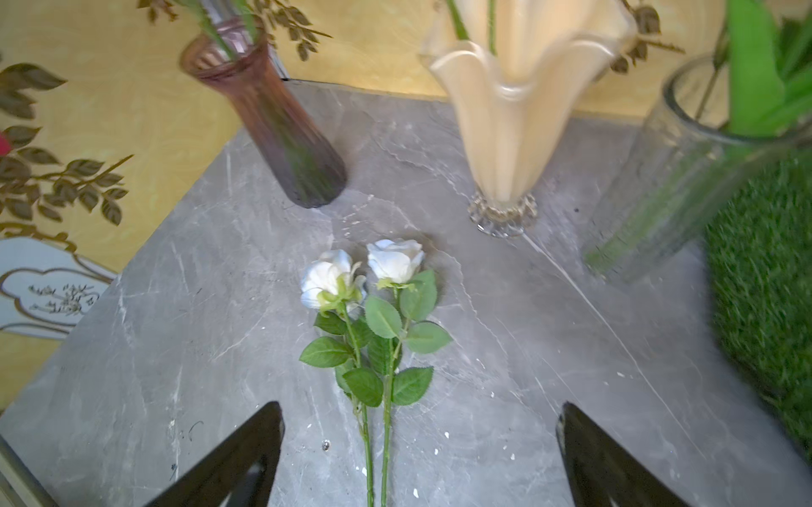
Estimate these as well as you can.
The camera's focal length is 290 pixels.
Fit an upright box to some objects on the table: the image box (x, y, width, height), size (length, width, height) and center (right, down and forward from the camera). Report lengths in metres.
- white rose: [367, 239, 58, 47], [0.064, 0.041, 0.069], [-0.008, 0.017, 0.348] m

